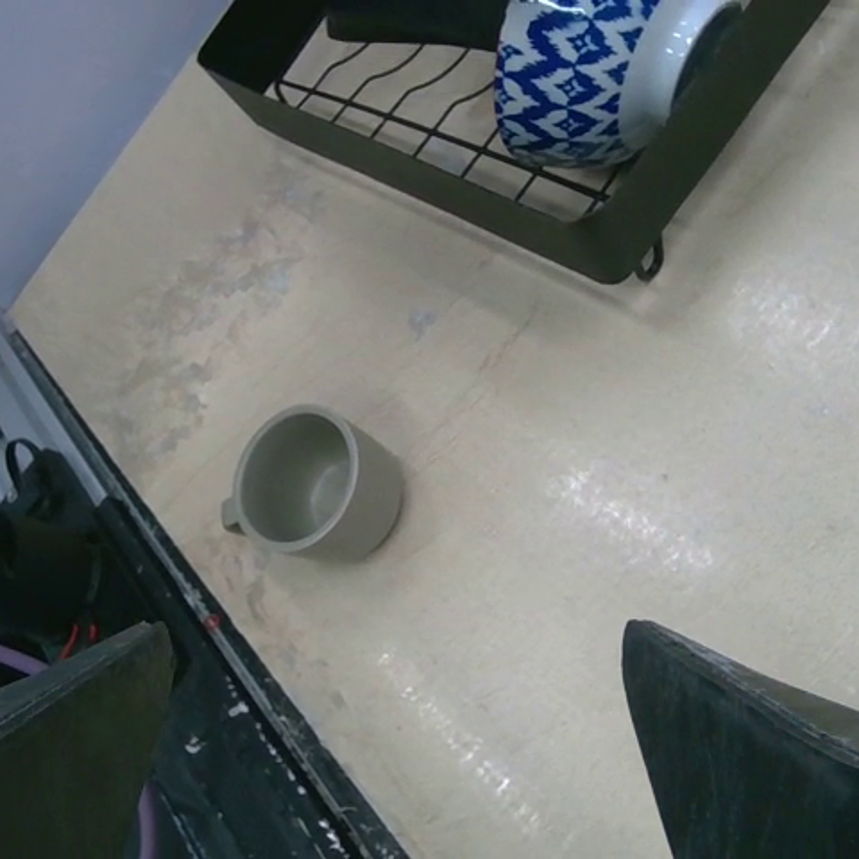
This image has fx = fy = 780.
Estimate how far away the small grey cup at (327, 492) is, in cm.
35.5
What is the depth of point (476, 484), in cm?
35.3
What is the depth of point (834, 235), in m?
0.307
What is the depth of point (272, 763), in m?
0.357
